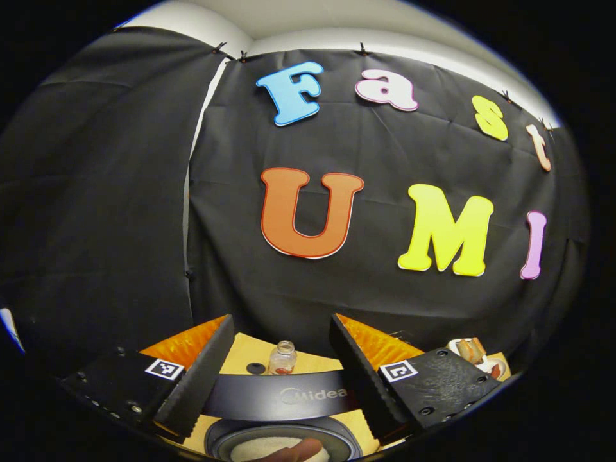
(1) Estimate the distance between the camera and the spot at pixel (219, 273). Round it.
Solution: 63 centimetres
(2) What's the 3D distance the spot at pixel (404, 114) to the spot at pixel (320, 129)? Round it.
Solution: 29 centimetres
(3) Compute the depth of the spot at pixel (404, 114) in camera coordinates. Round it.
Solution: 50 centimetres
(4) how far away is the spot at pixel (136, 125) from the spot at pixel (306, 352)
Round it.
Solution: 100 centimetres
(5) How far back from the lens is the spot at pixel (136, 125)? Round it.
Solution: 37 centimetres
(6) What's the camera depth reading for the spot at pixel (292, 264)? Round it.
Solution: 57 centimetres
(7) The spot at pixel (306, 352) is how far from the camera? Round it.
Solution: 57 centimetres
(8) I need the actual distance from the spot at pixel (344, 345) to the spot at pixel (292, 264), not the on-screen one. Round it.
Solution: 47 centimetres
